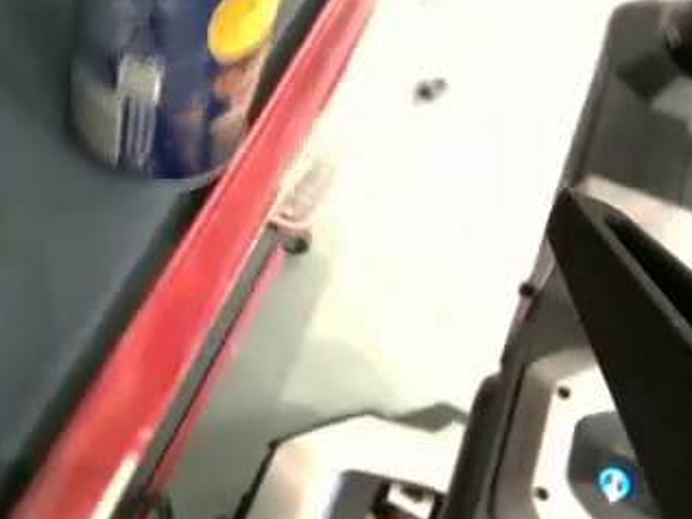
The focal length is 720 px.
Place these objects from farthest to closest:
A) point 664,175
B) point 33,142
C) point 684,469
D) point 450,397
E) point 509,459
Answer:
point 450,397 > point 664,175 > point 509,459 > point 33,142 > point 684,469

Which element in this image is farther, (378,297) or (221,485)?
(378,297)

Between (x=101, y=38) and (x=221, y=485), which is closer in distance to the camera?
(x=101, y=38)

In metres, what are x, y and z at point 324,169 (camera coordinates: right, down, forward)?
(-0.049, -0.179, 1.442)

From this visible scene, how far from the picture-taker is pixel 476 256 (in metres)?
1.519

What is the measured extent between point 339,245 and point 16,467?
3.973ft

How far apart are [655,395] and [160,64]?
0.154m

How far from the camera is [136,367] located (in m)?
0.225

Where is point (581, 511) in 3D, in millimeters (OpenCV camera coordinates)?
(115, 127, 388)

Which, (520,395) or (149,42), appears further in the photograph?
(520,395)

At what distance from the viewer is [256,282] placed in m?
1.182

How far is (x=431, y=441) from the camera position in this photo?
1.048m

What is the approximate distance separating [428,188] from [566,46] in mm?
634

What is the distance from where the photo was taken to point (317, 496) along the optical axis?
3.129 feet

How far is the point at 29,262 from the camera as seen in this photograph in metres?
0.221

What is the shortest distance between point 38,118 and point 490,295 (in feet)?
4.283

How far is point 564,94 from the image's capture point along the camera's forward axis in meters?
1.818

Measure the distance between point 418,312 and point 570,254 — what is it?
128.8 cm

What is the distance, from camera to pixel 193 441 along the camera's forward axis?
1.119m

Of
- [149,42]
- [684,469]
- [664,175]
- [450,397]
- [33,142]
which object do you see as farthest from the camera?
[450,397]

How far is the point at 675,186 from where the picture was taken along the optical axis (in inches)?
20.21

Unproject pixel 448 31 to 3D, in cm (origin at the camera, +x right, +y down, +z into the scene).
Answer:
(23.6, -54.3, 176.2)

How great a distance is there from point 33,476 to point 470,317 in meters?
1.294
